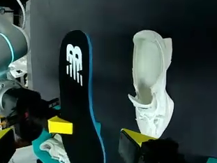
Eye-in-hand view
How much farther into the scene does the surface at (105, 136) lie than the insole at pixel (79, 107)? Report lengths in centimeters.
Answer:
~34.5 cm
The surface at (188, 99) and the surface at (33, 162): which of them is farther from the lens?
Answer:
The surface at (33, 162)
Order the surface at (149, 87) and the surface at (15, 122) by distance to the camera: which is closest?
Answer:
The surface at (15, 122)
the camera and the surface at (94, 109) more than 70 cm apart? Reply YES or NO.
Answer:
NO
